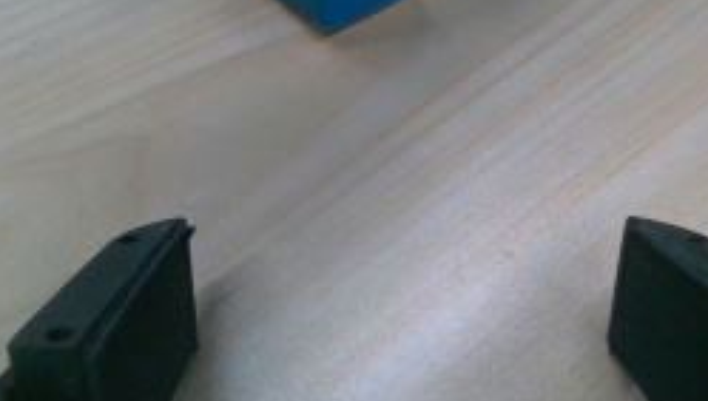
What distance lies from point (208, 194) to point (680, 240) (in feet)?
0.269

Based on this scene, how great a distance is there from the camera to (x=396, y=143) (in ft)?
0.420

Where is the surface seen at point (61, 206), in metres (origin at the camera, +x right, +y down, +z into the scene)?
(-0.057, 0.001, 0.119)

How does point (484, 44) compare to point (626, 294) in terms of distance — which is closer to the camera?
point (626, 294)

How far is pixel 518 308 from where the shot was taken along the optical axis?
110 mm

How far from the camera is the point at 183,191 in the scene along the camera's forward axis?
12.1cm

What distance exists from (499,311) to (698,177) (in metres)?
0.052

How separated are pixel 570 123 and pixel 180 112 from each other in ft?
0.271

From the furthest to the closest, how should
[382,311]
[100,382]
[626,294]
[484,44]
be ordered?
[484,44] → [382,311] → [626,294] → [100,382]

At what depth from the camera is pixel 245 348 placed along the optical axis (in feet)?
0.344

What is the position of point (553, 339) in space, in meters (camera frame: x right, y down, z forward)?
(0.035, 0.024, 0.107)

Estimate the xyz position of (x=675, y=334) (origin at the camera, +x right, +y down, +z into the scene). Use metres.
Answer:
(0.039, 0.016, 0.075)

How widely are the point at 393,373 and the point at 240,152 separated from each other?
54mm

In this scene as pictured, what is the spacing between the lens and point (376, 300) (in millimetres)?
110

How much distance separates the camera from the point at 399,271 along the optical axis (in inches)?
4.45

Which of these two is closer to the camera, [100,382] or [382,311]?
[100,382]

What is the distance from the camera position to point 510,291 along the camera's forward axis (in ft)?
0.365

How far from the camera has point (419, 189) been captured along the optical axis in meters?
0.122

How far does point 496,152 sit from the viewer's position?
0.127 metres

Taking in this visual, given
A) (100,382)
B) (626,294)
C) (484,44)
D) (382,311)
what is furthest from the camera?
(484,44)

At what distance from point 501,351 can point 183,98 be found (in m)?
0.083

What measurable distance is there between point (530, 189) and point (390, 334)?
4.1 cm

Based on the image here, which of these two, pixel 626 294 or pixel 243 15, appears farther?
pixel 243 15
